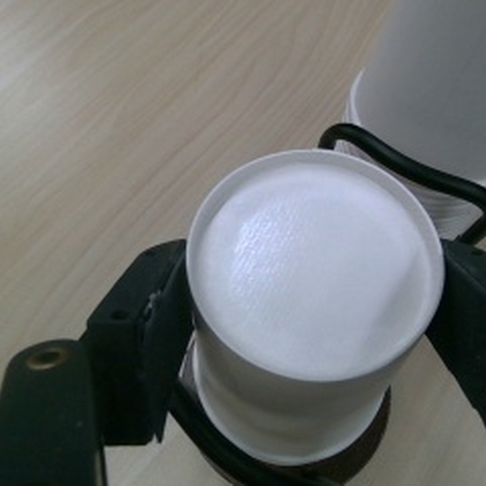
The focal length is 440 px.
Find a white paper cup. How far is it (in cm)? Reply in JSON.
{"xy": [316, 258], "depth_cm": 8.9}
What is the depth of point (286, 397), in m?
0.085
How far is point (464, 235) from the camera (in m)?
0.168
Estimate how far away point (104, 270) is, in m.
0.262
